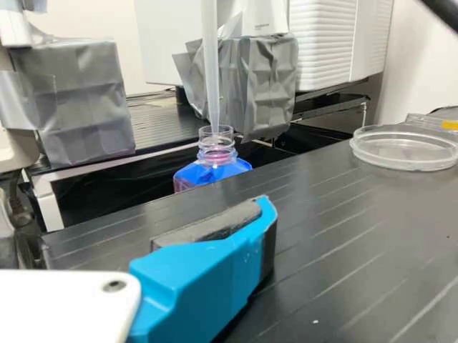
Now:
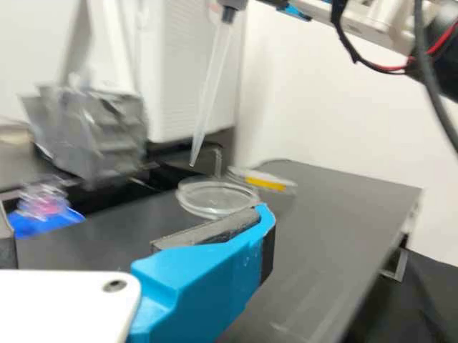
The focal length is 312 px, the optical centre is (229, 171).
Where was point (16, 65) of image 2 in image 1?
[163, 28]
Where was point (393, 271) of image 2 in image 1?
out of view
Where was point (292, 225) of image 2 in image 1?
out of view
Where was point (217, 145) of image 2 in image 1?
[361, 96]
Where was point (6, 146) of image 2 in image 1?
[158, 108]
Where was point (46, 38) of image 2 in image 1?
out of view
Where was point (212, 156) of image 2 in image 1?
[355, 109]
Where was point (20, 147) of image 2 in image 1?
[170, 109]
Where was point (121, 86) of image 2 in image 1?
[275, 27]
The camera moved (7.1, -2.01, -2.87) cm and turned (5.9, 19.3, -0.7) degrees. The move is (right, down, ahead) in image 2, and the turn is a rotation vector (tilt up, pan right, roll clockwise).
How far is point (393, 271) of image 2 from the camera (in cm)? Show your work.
Same point in image 1: out of view, so can't triangulate
Depth ≈ 52.3 cm
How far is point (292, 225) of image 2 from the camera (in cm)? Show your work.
Same point in image 1: out of view, so can't triangulate
Depth ≈ 32.9 cm
